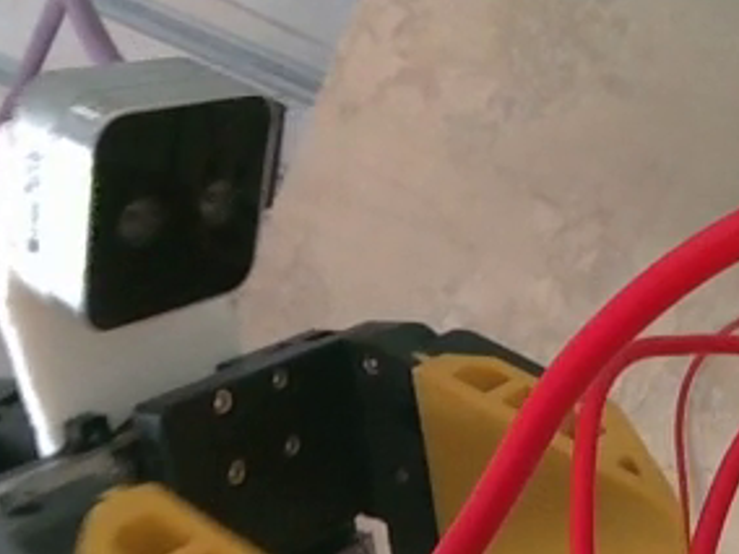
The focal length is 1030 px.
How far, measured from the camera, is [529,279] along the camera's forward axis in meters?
0.50

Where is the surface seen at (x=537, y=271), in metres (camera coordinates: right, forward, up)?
(0.081, 0.499, 0.002)

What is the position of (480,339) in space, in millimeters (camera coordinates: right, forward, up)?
(24, 227, -14)

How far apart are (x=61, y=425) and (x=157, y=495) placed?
0.04 metres

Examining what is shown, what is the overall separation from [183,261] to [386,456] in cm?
6.9

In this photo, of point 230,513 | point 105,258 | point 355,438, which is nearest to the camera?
point 105,258

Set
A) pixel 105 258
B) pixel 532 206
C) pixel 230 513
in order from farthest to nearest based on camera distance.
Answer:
pixel 532 206 → pixel 230 513 → pixel 105 258

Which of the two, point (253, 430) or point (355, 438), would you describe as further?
point (355, 438)

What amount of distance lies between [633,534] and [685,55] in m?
0.32

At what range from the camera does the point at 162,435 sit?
0.619ft

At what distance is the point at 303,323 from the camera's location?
657mm

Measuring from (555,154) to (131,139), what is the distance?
14.47 inches

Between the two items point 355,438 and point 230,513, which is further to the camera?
point 355,438

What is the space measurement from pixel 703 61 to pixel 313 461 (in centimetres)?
30.9

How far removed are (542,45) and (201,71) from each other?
0.38 meters

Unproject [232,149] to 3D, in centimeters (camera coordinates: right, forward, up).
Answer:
(-2.5, 18.7, 2.3)

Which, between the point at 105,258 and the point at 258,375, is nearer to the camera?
the point at 105,258

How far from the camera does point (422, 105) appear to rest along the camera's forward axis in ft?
2.01

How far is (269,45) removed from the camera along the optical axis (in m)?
0.76

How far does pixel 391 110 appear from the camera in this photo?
0.64 meters

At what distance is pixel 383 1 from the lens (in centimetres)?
67.7

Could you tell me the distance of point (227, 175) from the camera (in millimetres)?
189

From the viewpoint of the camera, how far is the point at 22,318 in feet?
0.61
